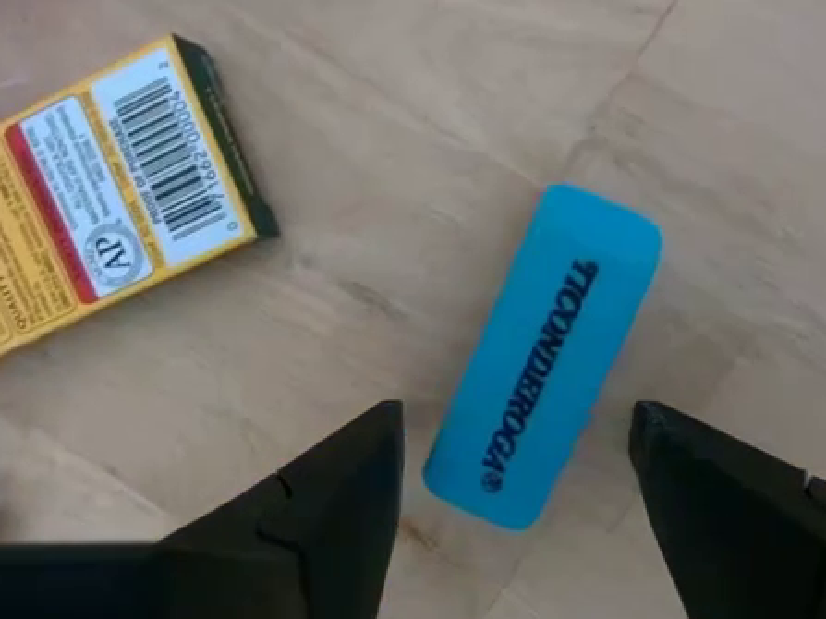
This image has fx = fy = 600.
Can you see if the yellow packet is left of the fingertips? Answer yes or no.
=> Yes
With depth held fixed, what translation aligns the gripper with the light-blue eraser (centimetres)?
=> 0.4 right and 1.7 up
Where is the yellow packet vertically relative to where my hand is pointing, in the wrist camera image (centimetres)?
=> 4.1 up
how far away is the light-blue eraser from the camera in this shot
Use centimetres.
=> 9.7
